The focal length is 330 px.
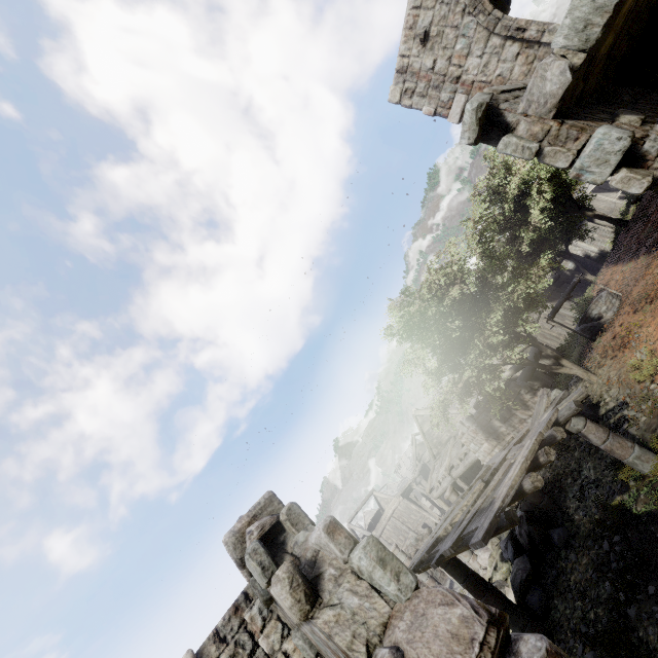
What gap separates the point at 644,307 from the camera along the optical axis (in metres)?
10.7

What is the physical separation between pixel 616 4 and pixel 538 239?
75.0 feet

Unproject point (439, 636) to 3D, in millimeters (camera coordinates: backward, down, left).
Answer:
(-1916, 1793, -644)

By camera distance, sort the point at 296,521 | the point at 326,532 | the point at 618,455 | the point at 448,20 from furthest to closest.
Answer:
the point at 448,20, the point at 618,455, the point at 296,521, the point at 326,532

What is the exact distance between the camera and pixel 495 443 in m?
14.0

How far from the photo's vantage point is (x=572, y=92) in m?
3.83

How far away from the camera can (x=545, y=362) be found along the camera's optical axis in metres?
21.6

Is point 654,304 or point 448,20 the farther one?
point 654,304

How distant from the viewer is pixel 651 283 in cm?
1081

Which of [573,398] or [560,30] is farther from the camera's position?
[573,398]

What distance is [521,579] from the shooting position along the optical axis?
371 inches

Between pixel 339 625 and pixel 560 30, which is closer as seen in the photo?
pixel 339 625

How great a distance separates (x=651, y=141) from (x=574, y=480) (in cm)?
1035

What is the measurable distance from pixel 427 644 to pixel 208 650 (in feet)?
17.2

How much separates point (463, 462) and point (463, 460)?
0.14 meters

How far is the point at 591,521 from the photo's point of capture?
8.80 meters

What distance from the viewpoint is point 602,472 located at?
9.30 m

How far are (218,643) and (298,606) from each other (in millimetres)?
4148

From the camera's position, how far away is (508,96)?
476cm

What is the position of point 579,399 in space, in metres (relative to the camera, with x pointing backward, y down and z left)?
(-8.58, 1.84, -6.53)

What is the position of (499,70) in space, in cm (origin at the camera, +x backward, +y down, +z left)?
(-841, -661, -435)

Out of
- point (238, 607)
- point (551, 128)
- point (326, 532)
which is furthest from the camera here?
point (238, 607)

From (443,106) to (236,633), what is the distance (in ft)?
43.3
